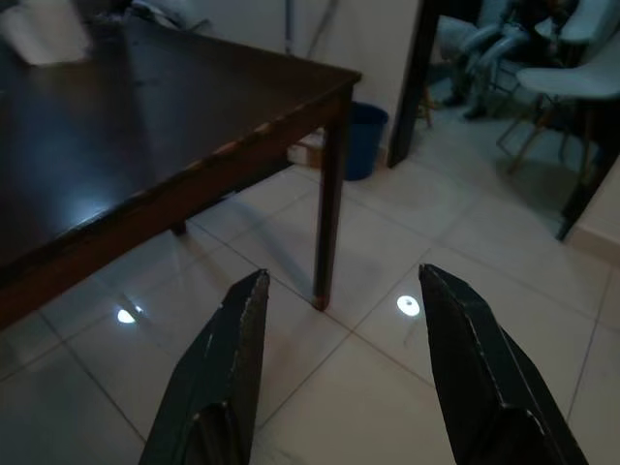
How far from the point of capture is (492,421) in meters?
0.071

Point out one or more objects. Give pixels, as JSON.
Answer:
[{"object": "white moulded chair", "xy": [571, 91]}]

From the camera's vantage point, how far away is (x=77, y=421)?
0.838 m

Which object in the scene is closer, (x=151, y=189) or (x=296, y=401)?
(x=151, y=189)

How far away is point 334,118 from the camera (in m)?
0.746

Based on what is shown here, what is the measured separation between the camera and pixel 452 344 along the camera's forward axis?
0.085 m

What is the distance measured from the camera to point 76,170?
1.461ft

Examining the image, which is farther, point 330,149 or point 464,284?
point 330,149

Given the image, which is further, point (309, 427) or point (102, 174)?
point (309, 427)

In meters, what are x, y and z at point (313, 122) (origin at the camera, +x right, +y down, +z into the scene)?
(-0.003, -0.184, 0.676)

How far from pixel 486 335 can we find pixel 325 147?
30.43 inches

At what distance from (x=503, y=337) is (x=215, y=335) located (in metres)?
0.059

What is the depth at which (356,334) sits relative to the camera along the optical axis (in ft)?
3.608

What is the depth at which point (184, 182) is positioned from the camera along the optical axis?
46.2cm

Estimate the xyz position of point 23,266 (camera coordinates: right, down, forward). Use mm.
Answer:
(-249, 30, 340)

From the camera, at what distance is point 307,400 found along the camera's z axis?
933 millimetres

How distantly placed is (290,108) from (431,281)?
0.540 metres

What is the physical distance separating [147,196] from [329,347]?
0.754 m
